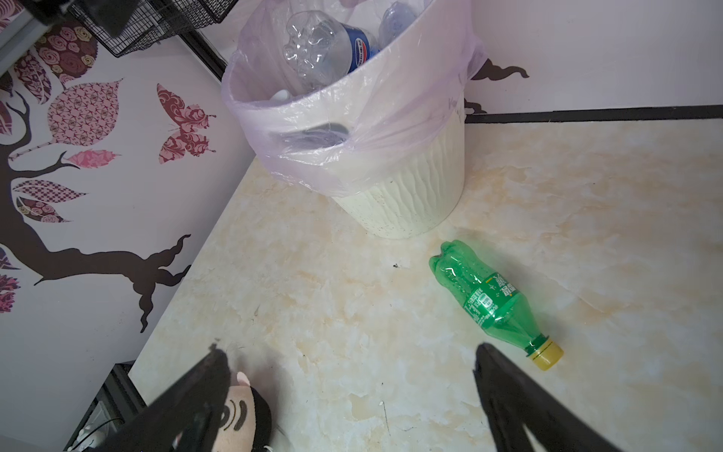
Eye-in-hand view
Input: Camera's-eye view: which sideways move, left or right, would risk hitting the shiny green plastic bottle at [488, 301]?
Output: right
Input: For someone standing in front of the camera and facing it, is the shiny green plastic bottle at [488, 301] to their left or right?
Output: left
